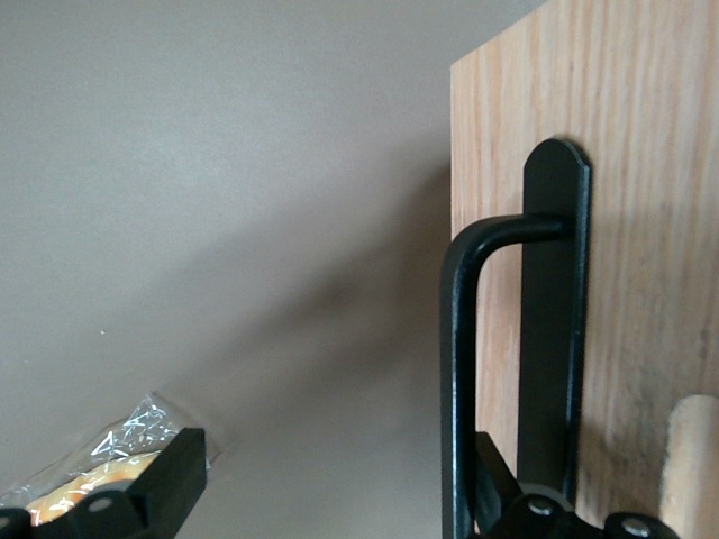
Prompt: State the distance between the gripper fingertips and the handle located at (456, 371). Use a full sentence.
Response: Measured from the fingertips, the handle located at (456, 371) is 6.4 centimeters away.

